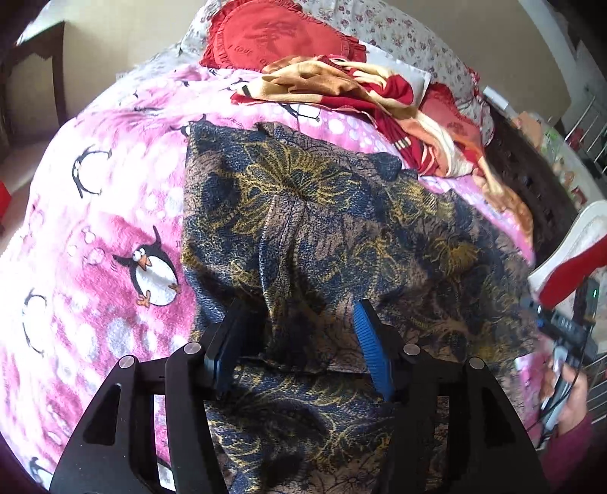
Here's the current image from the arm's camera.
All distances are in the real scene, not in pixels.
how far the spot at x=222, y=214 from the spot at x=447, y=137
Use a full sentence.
The vector from the spot at x=222, y=214 to the spot at x=447, y=137 has a length of 363 mm.

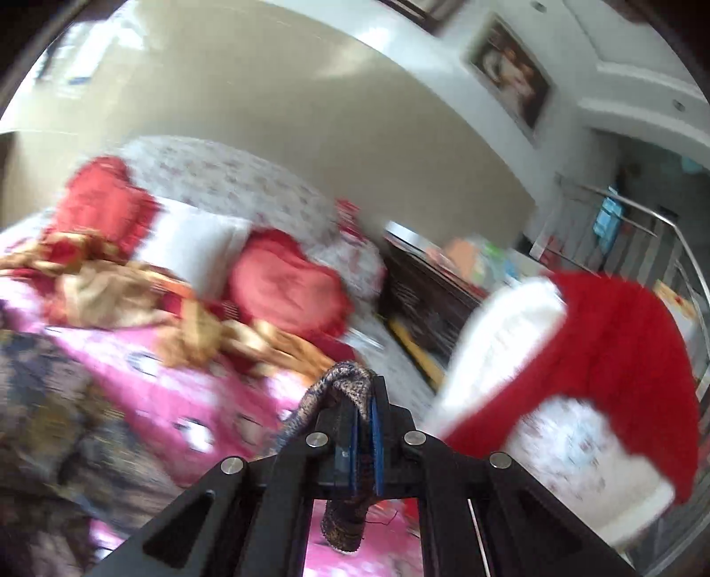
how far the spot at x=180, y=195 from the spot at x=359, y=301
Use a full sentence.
The vector from the spot at x=180, y=195 to the spot at x=359, y=301 has a length of 770 mm.

